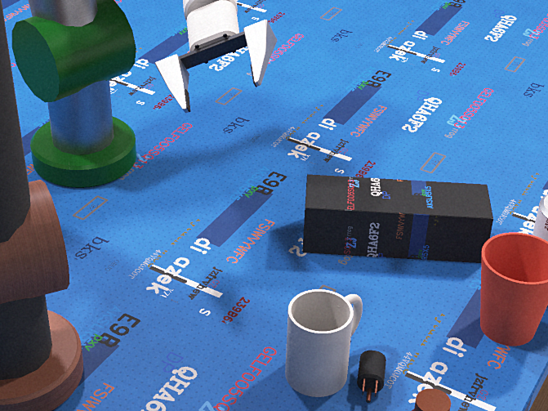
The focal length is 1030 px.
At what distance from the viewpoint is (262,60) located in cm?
109.7

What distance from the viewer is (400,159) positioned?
1413mm

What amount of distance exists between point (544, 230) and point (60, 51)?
597 mm

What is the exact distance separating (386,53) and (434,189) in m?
0.475

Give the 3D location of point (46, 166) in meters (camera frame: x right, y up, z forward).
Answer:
(-0.294, 0.051, 1.329)

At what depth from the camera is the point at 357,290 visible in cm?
119.2

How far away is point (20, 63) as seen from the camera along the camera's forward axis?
129.2cm

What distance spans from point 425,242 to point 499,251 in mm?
116

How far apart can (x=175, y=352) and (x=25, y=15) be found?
2.803 ft

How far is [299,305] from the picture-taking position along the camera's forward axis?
1054mm

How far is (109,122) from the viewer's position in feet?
4.405

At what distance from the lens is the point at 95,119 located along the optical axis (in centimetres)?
131.7

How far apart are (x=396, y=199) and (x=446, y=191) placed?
0.212ft

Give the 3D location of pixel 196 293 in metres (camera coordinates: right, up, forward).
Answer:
(-0.089, -0.101, 1.180)

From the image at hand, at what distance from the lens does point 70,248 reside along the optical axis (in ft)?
4.065

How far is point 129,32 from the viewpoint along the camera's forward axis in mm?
1280

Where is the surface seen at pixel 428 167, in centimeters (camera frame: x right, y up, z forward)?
(20.9, 5.1, 139.9)
